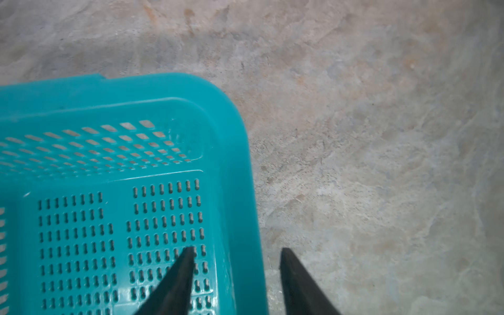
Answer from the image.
Q1. Is the gripper lined up with the teal basket @ x=239, y=152 to within 0.9 inches? True or false?
A1. False

Q2. What forward distance along the gripper's axis separates the fingertips from the teal basket @ x=239, y=152? In inches, please. Just the number.
A2. 0.7

